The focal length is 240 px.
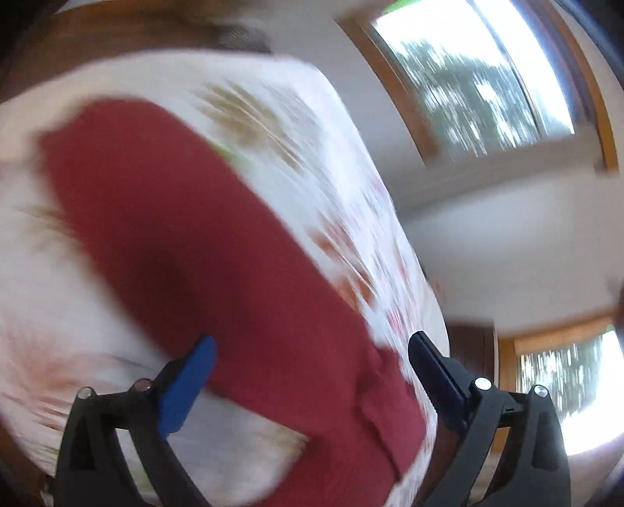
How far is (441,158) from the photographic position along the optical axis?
1.43m

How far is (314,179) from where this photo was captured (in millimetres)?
273

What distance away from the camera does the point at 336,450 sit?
22.3 cm

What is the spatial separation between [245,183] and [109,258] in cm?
11.5

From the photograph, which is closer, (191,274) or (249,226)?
(191,274)

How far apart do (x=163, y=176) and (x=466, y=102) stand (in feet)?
6.44

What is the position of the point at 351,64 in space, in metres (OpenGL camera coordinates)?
(0.280, 1.402, -1.241)

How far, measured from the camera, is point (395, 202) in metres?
1.71

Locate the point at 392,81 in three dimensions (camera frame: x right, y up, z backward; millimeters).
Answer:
(562, 1257, -1227)

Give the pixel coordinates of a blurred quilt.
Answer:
(58, 293)

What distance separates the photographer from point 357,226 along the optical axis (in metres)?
0.87

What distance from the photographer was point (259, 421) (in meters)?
0.17

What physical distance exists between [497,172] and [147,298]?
6.306ft

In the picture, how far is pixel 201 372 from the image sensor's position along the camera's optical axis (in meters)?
0.09

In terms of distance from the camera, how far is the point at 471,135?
4.255 ft

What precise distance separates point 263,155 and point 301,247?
94 mm

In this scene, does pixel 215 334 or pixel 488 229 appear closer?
pixel 215 334

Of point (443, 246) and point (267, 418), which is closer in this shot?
point (267, 418)

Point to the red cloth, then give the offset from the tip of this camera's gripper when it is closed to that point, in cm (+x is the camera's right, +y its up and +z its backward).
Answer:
(194,254), offset (-7.3, 4.0, -0.7)
